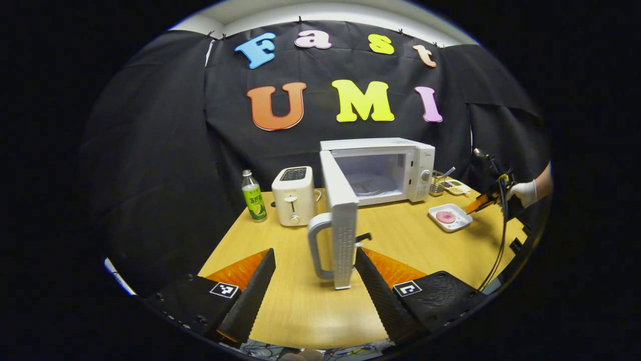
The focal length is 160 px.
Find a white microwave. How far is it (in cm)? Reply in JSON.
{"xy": [377, 168], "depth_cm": 64.4}
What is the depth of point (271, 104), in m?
0.684
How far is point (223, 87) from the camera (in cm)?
59.5
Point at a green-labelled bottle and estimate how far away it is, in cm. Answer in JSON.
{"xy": [257, 208], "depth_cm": 49.9}
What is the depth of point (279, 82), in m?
0.652
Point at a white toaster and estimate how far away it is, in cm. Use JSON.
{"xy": [292, 186], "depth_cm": 43.6}
